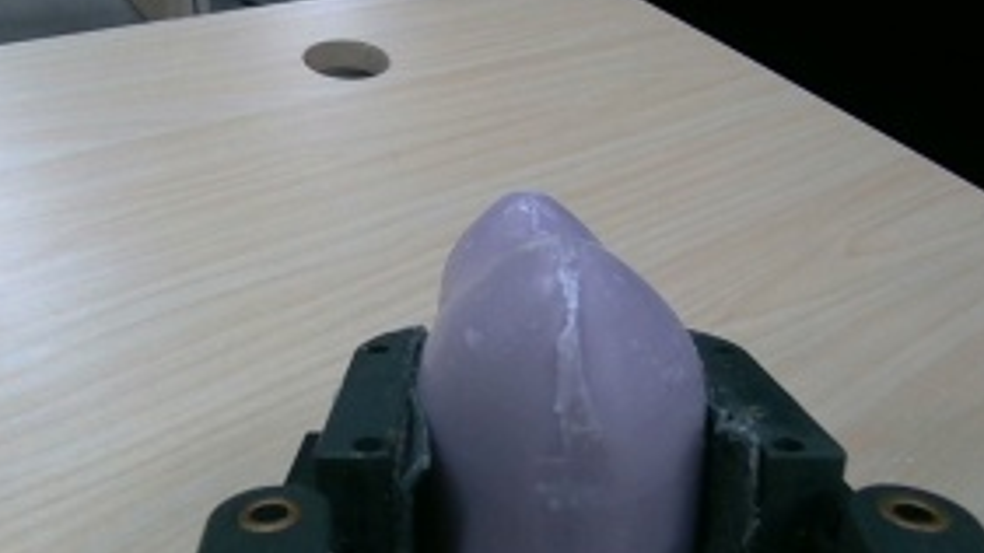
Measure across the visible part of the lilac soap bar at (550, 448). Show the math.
Real size ≈ 2.7 cm
Edge pixels: (435, 448), (698, 448)
Size in the image = 698 - 435 = 263 px
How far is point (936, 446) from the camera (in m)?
0.286
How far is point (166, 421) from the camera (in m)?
0.249
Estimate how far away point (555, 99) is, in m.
0.456
